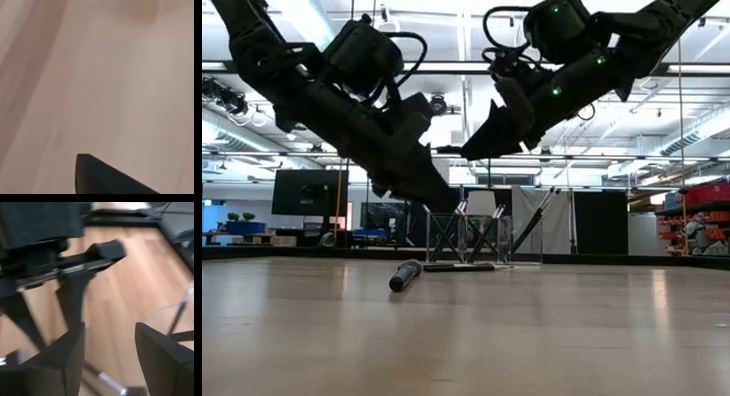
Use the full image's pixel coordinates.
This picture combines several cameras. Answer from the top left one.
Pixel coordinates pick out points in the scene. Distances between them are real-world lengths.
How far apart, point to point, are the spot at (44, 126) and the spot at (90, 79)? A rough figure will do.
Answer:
5 centimetres
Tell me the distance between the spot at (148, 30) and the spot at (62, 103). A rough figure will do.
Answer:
10 centimetres
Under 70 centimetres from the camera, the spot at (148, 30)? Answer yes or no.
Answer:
Yes
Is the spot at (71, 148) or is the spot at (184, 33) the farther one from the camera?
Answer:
The spot at (184, 33)
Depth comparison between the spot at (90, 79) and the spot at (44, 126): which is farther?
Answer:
The spot at (90, 79)
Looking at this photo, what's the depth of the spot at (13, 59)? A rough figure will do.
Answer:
24 centimetres
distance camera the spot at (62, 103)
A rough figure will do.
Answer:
23 centimetres
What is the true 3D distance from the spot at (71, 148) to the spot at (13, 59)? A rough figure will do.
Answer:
8 centimetres
